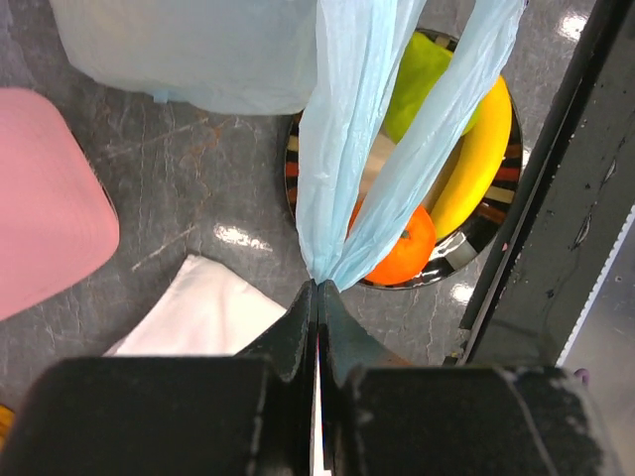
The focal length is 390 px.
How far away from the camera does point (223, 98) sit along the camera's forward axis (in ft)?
1.022

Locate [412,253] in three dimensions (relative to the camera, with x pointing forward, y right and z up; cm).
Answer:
(29.3, 6.7, -1.0)

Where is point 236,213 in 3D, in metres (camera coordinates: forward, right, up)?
(0.338, -0.075, 0.022)

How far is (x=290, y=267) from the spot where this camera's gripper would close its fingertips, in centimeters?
21.4

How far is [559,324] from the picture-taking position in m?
0.450

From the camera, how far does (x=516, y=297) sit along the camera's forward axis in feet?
1.410

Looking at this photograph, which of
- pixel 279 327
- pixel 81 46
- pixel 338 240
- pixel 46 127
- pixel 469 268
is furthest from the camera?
pixel 469 268

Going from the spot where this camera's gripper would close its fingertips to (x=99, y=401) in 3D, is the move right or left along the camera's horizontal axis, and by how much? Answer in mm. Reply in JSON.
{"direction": "left", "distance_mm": 16}

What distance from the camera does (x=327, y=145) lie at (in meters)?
0.133

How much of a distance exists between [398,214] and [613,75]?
1.256 ft

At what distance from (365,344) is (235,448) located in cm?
6.0

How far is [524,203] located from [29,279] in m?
0.455

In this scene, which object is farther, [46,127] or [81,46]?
[81,46]

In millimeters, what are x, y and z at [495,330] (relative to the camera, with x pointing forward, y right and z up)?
(435, 194, -103)

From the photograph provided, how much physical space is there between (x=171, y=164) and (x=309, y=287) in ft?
0.755

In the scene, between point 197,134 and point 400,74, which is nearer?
point 400,74

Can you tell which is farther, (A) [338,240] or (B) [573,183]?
(B) [573,183]

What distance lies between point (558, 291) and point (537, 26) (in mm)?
278

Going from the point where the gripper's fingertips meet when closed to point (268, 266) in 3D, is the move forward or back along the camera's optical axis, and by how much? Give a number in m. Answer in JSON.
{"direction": "forward", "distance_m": 0.207}

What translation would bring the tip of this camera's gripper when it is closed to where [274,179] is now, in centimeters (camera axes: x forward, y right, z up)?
(18.9, -4.1, 7.0)

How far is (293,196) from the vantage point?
320 millimetres

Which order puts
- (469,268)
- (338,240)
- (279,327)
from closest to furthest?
(279,327) < (338,240) < (469,268)

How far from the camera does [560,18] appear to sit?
36.0 centimetres

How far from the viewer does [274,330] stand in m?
0.095

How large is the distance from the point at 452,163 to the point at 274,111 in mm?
163

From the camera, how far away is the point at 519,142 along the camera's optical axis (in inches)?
13.78

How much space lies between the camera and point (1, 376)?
328 millimetres
